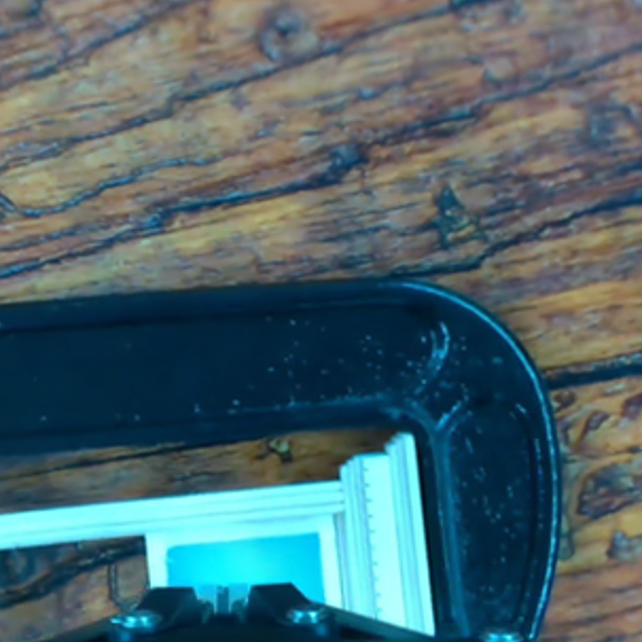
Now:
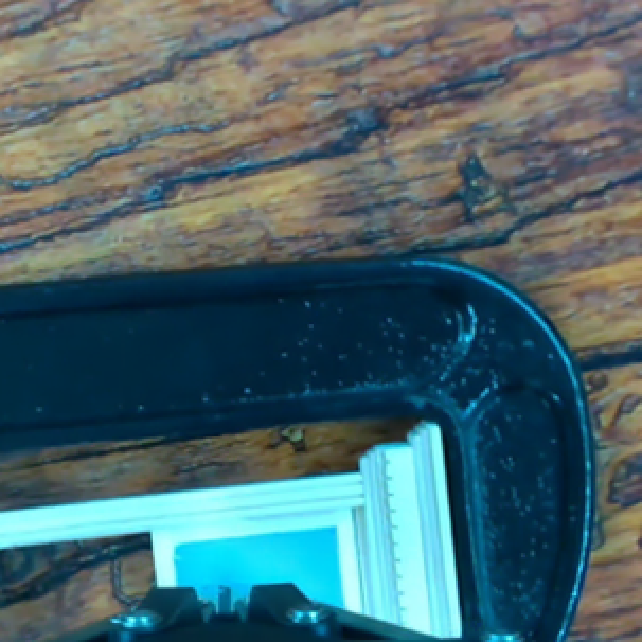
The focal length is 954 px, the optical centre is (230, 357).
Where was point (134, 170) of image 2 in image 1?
[135, 199]
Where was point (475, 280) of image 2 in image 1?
[447, 301]
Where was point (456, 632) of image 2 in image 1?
[431, 632]
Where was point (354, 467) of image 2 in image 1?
[335, 475]
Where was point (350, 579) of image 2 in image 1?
[331, 582]
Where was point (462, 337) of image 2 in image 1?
[436, 354]
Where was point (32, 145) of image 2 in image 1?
[43, 176]
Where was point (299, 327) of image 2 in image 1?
[285, 343]
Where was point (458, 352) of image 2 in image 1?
[432, 368]
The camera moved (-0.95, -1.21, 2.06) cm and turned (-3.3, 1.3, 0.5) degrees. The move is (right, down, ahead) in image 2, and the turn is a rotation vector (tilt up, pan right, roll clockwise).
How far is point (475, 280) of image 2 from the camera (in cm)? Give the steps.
Same point in image 1: (447, 301)
Lens distortion: small
Without the rotation = (447, 301) rotated by (3.3, -1.3, -0.5) degrees = (425, 244)
Shift in x = 425 - 475 = -50 px
Pixels from centre = 425 - 230 = 195 px
Depth = (focal length × move right - pixels from centre × move ahead) / shift = (954 × (-0.95) - 195 × 2.06) / (-50) = (-906.3 - 401.7) / (-50) = -1308 / (-50) = 26.2 cm
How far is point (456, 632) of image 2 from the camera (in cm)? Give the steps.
Same point in image 1: (431, 632)
Lens distortion: small
Without the rotation = (431, 632) rotated by (3.3, -1.3, -0.5) degrees = (408, 571)
Shift in y = 571 - 632 = -61 px
Pixels from centre = 571 - 357 = 214 px
Depth = (focal length × move down - pixels from centre × move ahead) / shift = (954 × (-1.21) - 214 × 2.06) / (-61) = (-1154.34 - 440.84) / (-61) = -1595.18 / (-61) = 26.2 cm
